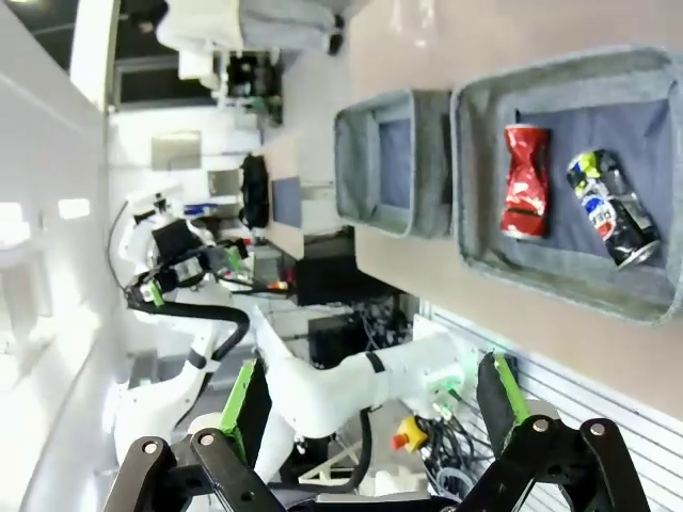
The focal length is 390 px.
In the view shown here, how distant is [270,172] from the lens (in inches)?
87.71

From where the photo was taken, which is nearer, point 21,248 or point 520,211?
point 520,211

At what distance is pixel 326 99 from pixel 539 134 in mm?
3444

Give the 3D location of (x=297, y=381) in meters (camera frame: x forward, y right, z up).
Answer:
(0.700, -0.076, -0.213)

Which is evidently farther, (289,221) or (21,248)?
(21,248)

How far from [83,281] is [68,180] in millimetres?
1107

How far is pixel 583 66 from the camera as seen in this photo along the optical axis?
28.2cm

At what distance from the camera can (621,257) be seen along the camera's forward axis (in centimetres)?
27.4

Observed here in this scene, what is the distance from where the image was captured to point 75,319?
3232 mm

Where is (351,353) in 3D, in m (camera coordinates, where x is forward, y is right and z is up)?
(2.891, 0.097, -0.656)

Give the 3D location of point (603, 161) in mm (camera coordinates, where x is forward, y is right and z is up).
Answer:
(293, 243, 96)

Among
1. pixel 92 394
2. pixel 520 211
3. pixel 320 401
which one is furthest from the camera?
pixel 92 394

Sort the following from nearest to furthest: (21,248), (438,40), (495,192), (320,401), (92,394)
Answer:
(495,192), (438,40), (320,401), (21,248), (92,394)

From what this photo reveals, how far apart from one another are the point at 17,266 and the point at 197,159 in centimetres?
399.5

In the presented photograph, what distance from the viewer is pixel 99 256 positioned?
172.10 inches

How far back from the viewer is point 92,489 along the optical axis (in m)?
2.481

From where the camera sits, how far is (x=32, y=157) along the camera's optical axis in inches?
95.06

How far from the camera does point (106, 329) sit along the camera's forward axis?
4.207 metres

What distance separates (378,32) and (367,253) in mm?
479

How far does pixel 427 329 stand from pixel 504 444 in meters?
0.838

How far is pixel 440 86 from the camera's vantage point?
1.821ft

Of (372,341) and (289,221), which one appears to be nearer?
(289,221)

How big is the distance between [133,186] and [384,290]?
16.283ft
